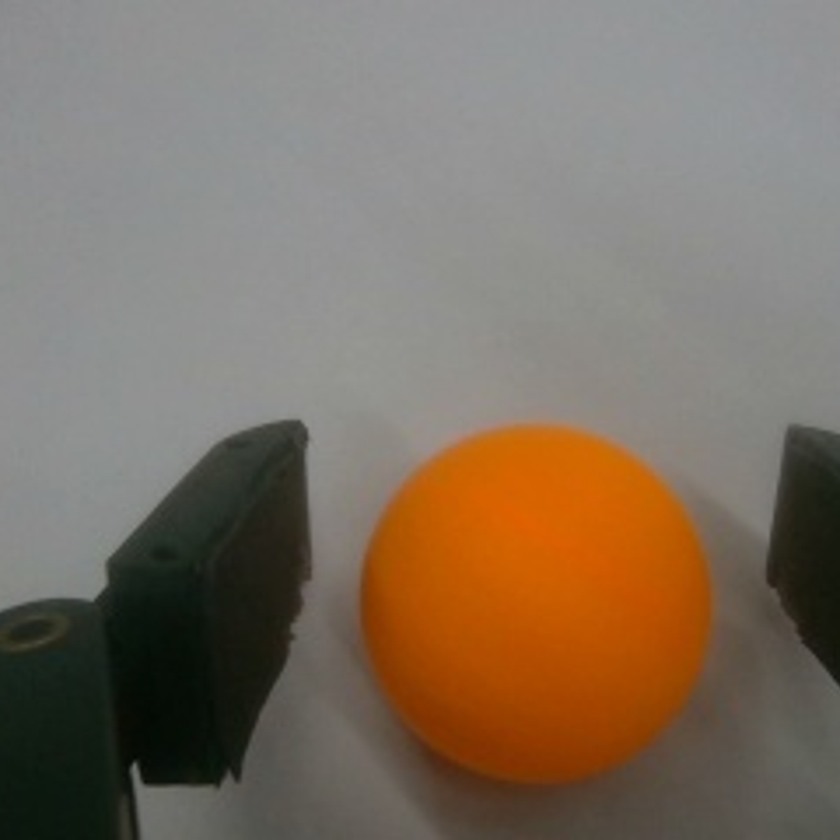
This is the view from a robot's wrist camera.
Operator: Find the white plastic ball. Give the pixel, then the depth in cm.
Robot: I'd need a view that shows the white plastic ball, and this one doesn't.
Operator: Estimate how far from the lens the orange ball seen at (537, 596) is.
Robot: around 7.9 centimetres
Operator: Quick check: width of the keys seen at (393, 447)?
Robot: I can't find the keys in this picture.
